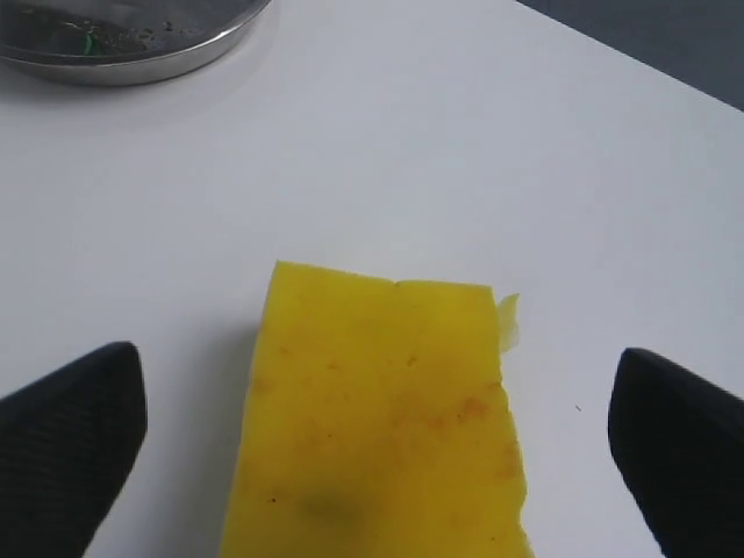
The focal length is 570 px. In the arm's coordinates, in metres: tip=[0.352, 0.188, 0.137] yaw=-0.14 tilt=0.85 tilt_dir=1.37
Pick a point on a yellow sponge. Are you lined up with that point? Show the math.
Yellow sponge: at (380, 448)
Going straight down, the gripper lands at: (348, 477)
Error right in the picture ≈ 0.012 m
Error up in the picture ≈ 0.011 m
Picture right, in the arm's axes = (cos(yaw), sin(yaw)) = (cos(-0.14), sin(-0.14)) = (0.990, -0.140)
Picture up, in the arm's axes = (-sin(yaw), cos(yaw)) = (0.140, 0.990)
Move = error right × picture right + error up × picture up = 0.012 × (0.990, -0.140) + 0.011 × (0.140, 0.990) = (0.013, 0.009) m
New position = tip + move = (0.352, 0.188) + (0.013, 0.009) = (0.365, 0.197) m
Distance to move = √(0.013² + 0.009²) = 0.016 m
Lined up (within 0.02 m)? 0.016 < 0.02, so yes
